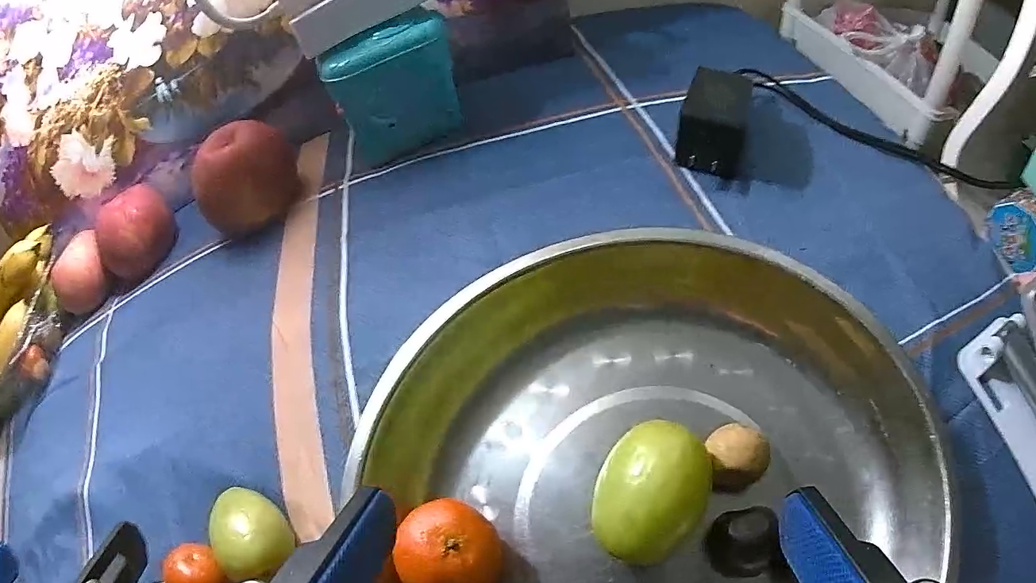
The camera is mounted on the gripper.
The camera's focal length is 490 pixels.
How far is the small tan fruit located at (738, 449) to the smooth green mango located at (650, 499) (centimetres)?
That's roughly 4 cm.
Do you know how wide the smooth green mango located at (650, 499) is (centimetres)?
About 4 cm across.
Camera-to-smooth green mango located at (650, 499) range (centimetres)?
15 cm or so.
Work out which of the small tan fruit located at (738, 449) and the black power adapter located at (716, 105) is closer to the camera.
Looks like the small tan fruit.
